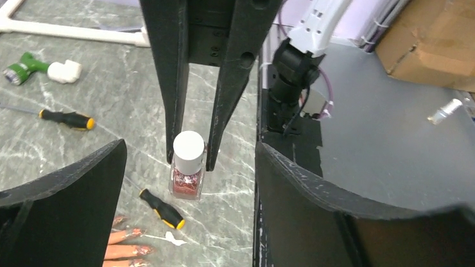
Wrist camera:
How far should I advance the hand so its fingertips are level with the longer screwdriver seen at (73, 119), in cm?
22.5 centimetres

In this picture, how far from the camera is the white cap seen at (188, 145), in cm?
13.9 centimetres

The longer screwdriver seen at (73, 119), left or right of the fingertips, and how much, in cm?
left: 22.8 centimetres

